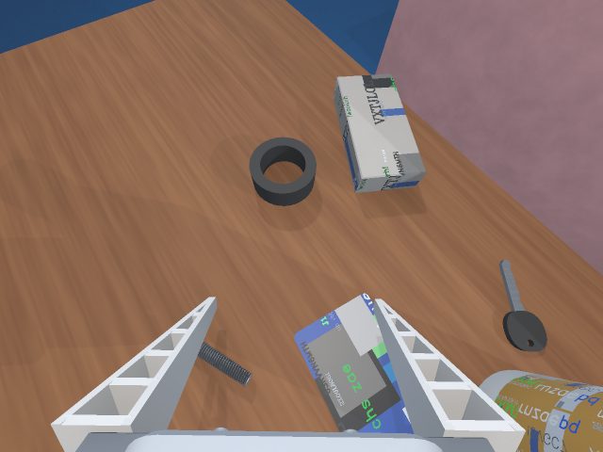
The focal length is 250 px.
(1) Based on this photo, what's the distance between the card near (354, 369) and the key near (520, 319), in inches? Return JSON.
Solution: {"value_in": 4.3}
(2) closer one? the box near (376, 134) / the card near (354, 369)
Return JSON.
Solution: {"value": "card"}
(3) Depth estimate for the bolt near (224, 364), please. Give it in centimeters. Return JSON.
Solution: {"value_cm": 13.8}
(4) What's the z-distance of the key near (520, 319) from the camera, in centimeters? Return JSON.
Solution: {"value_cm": 15.7}
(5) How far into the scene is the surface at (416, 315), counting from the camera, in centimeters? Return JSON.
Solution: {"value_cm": 15.9}
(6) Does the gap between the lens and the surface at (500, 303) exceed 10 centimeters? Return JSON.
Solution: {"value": true}
